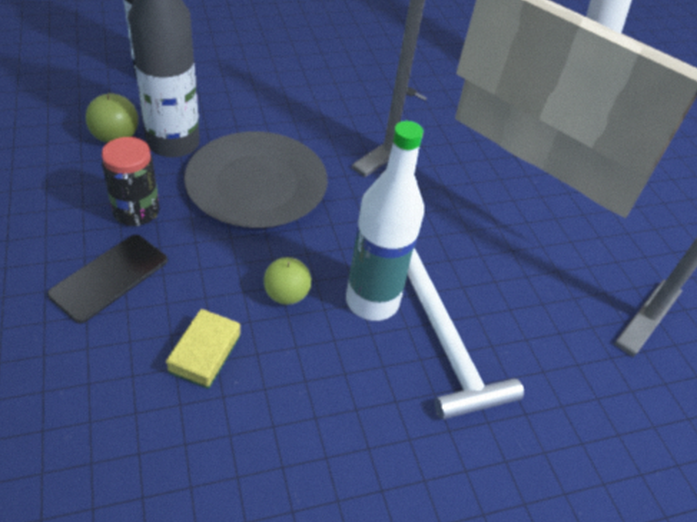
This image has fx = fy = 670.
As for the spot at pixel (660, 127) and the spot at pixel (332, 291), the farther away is the spot at pixel (332, 291).
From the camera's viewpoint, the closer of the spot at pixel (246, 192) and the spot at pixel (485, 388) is the spot at pixel (485, 388).
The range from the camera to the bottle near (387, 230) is 79.6 centimetres.
